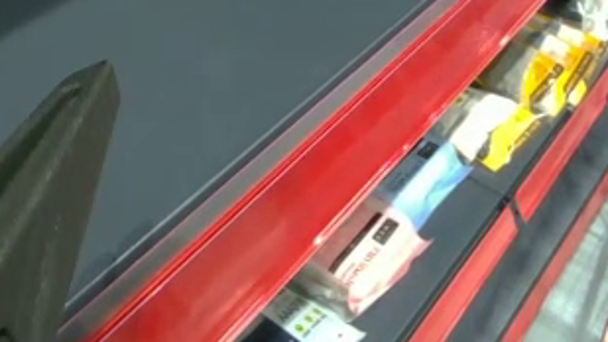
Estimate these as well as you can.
Query: What is the depth value of the grey shelf @ (282,0), in mm? Number only.
Result: 290
Query: Give me the range from the camera to the spot at (551,240). (Unit: mm) Number only.
Result: 1153
Query: Work out how much farther the spot at (520,250) lies from the camera than the spot at (504,181) does. (Unit: mm) Number only.
Result: 386
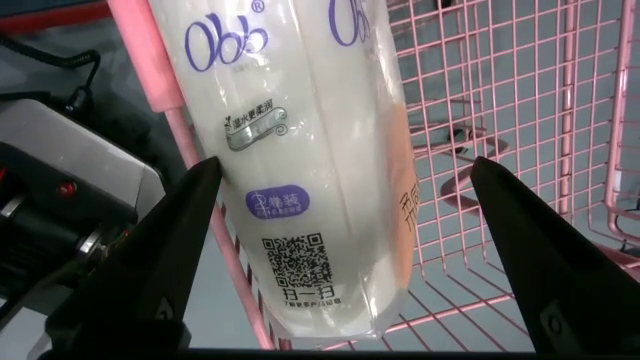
Query: What is the depth value of the spot at (166,271), in mm? Number only.
Result: 82
Query: Give me the range from the camera to the white tissue pack @ (311,180). (Unit: mm) Number only.
Result: 124
Query: Work out how much farther the spot at (150,191) lies from the camera than the spot at (358,111) does. (Unit: mm) Number only.
Result: 512
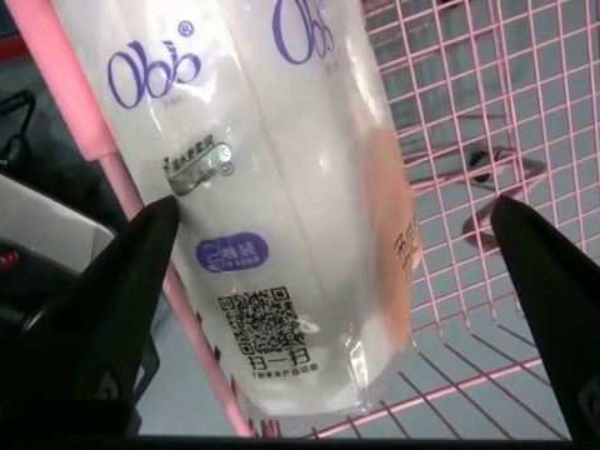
Query: What is the depth value of the white tissue pack @ (276,250), in mm? Number only.
Result: 132
Query: Give me the range from the camera to the spot at (328,161). (Unit: mm) Number only.
Result: 131
Query: Work out how much farther the spot at (193,230) lies from the camera than the spot at (551,349) does. (Unit: mm) Number only.
Result: 38
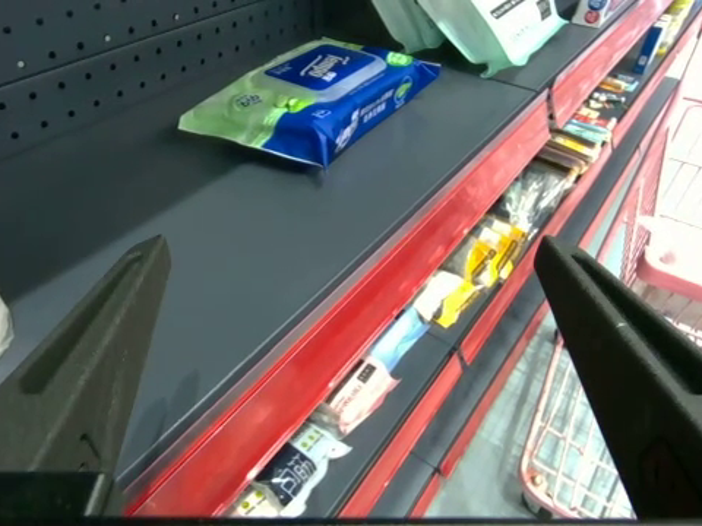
Query: What is the depth value of the grey top shelf @ (290,250), in mm? Number only.
Result: 294
Query: Give me the range from the camera to the spot at (272,187). (Unit: mm) Number only.
Result: 345
Query: Work out how much farther the spot at (553,491) lies from the camera than the spot at (231,230) does. (Unit: mm) Number only.
Result: 745
